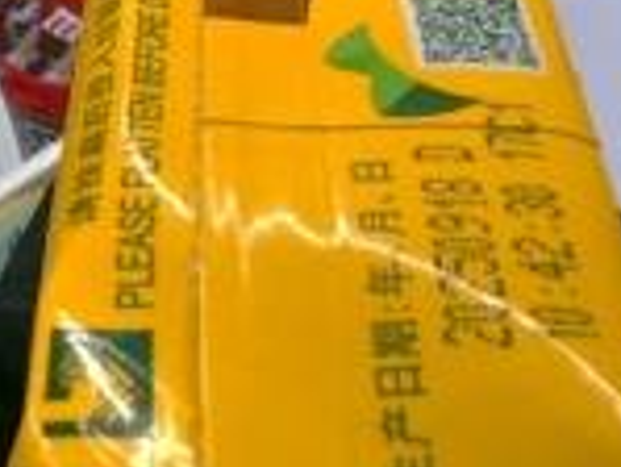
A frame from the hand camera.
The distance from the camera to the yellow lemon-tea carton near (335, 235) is 7 cm.
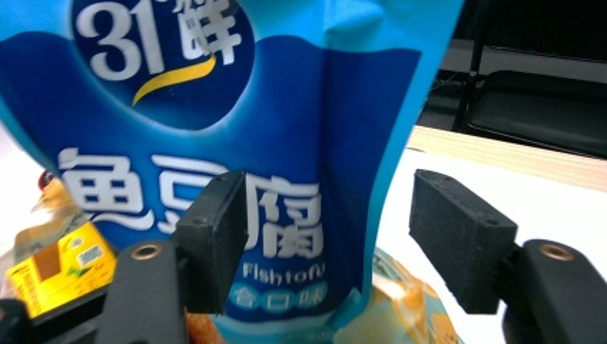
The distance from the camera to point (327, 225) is 12 cm.
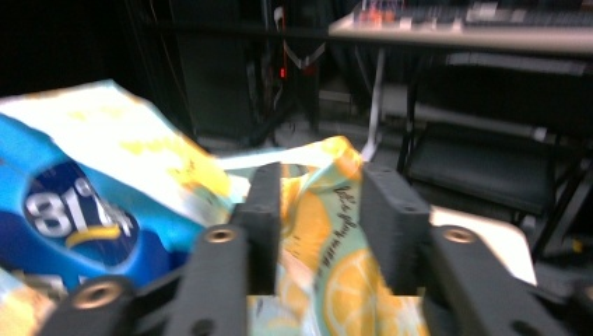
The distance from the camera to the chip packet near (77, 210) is 15 cm.
